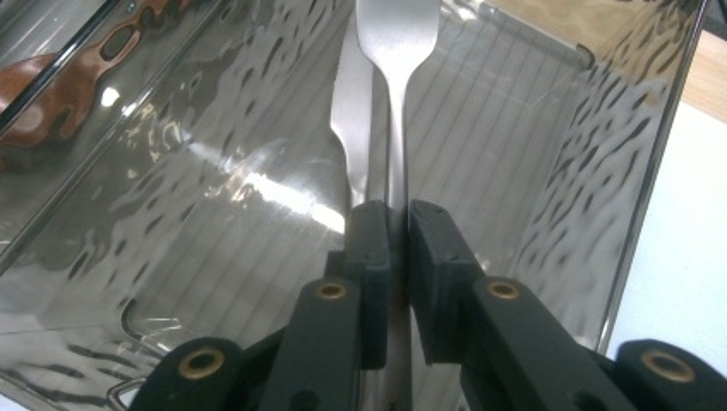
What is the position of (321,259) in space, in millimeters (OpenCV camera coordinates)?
(-20, 25, 176)

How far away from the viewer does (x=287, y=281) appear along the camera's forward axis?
6.76 inches

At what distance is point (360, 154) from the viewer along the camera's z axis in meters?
0.187

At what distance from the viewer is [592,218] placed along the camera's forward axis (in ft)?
0.461

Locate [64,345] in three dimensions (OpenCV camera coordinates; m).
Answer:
(-0.096, 0.045, 0.119)

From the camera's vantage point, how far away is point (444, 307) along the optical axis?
2.83 inches

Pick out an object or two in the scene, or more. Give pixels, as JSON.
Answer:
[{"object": "metal fork", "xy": [395, 103]}]

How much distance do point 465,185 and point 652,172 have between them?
85mm

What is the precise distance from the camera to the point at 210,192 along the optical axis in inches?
6.94

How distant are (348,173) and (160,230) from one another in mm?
87

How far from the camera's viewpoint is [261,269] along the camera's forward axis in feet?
0.562

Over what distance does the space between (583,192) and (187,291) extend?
176 millimetres

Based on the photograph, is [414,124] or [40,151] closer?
[40,151]

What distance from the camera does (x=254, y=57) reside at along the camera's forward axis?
0.497 ft

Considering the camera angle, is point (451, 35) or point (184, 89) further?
point (451, 35)

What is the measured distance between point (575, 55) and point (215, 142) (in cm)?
21.4

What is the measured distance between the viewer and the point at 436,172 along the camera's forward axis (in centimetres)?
19.5

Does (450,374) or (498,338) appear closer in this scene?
(498,338)
